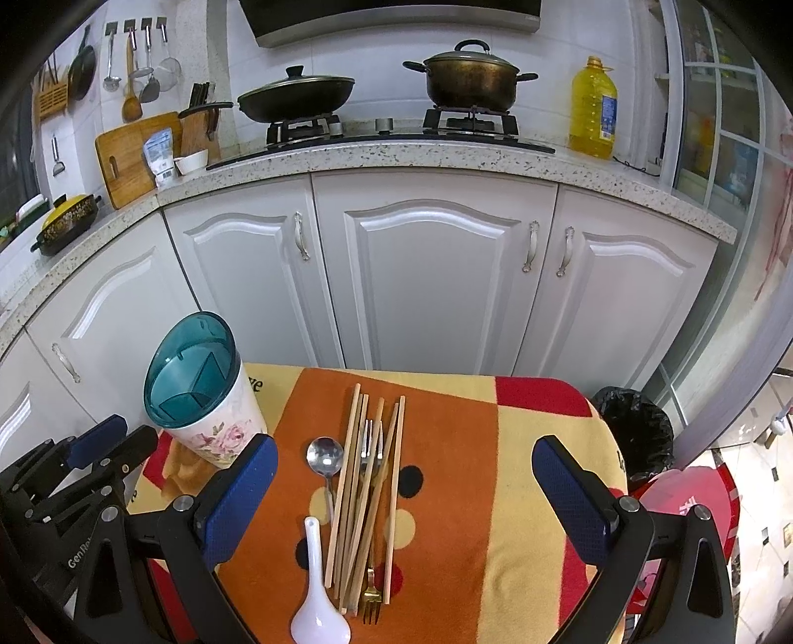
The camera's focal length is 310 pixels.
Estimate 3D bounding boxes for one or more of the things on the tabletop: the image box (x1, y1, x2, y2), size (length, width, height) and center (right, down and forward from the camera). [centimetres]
metal spoon: [306, 437, 344, 522]; [7.7, 3.8, 2.0]; [-7.9, 15.5, 27.9] cm

